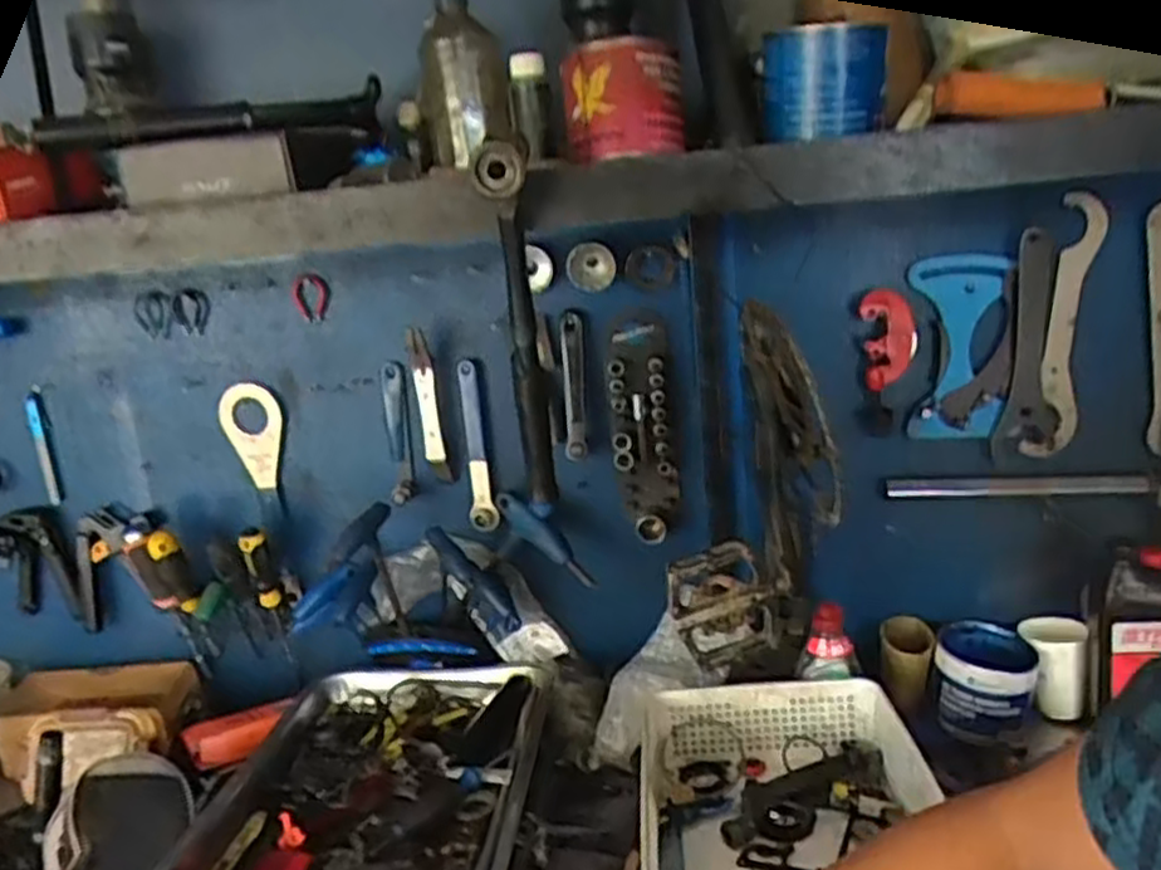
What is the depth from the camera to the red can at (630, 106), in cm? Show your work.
Edges: (623, 36), (623, 157)
Physical size across the view ≈ 10.6 cm
Size in pixels = 157 − 36 = 121 px
Focal length ≈ 880 px
Depth = focal length × physical size ÷ size in pixels = 880 × 10.6 ÷ 121 = 77.1 cm
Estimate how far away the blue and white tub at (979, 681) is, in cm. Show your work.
Edges: (986, 621), (986, 742)
Physical size across the view ≈ 13.4 cm
Size in pixels = 742 − 621 = 121 px
Depth = focal length × physical size ÷ size in pixels = 880 × 13.4 ÷ 121 = 97.5 cm
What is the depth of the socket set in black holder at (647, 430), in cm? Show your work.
Edges: (633, 319), (653, 545)
Physical size across the view ≈ 25.7 cm
Size in pixels = √((653 − 633)² + (545 − 319)²) = 227 px
Depth = focal length × physical size ÷ size in pixels = 880 × 25.7 ÷ 227 = 99.6 cm
